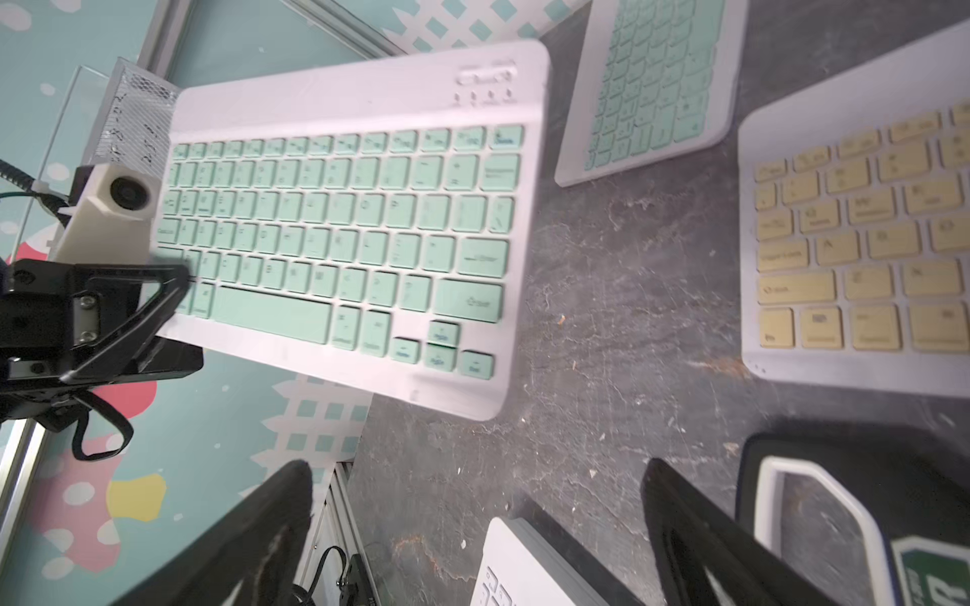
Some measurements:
Find the gripper displacement, left-right and up-down in the camera view, that aligns it with the held keypad at (341, 231). Use inches. Tell me briefly. The offset is 3 inches left and 2 inches up.
Find the gripper displacement, left-right and up-down in the camera view, that aligns it with the yellow keypad at (860, 251). Use inches. Tell me briefly. The offset is 7 inches right and 1 inch up.
how far ahead along the gripper direction is the yellow keypad at (860, 251)
Use inches. Tell me briefly. Around 4 inches to go.
In the direction the gripper is pointing, how far off is the held keypad at (341, 231) in inches? Tell me briefly. About 4 inches along the axis.
